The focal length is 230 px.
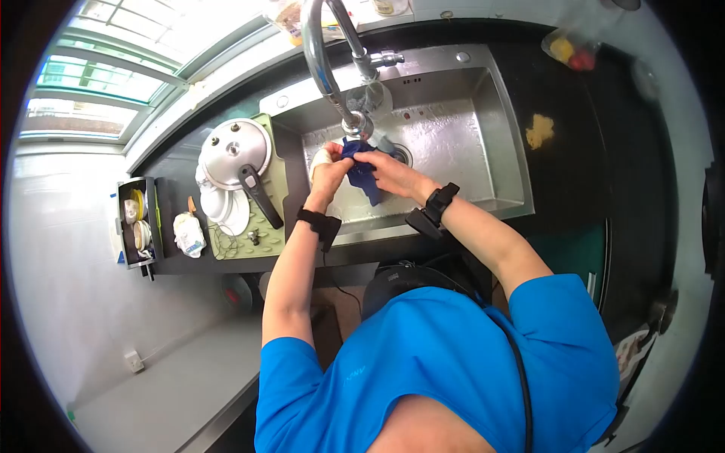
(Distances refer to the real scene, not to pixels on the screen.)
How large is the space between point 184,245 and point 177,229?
0.237 ft

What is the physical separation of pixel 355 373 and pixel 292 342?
0.328 feet

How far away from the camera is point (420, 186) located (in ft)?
1.29

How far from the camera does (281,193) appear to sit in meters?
0.58

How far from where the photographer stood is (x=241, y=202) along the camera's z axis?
0.59 m

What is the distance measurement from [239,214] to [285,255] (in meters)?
0.33

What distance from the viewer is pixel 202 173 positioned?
0.52 meters

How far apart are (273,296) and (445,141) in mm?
630

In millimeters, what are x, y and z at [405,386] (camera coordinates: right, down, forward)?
(36, 156, 179)

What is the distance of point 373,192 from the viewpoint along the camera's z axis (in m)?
0.69

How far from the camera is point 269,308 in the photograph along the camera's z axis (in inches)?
12.56

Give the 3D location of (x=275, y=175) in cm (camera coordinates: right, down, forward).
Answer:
(-24.3, -12.4, 57.2)

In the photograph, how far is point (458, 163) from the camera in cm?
66.0

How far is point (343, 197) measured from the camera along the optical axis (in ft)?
2.44

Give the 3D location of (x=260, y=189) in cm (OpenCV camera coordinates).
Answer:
(-26.7, -8.2, 53.1)

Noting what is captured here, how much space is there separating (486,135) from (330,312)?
1.36m

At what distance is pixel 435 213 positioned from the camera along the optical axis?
1.284ft
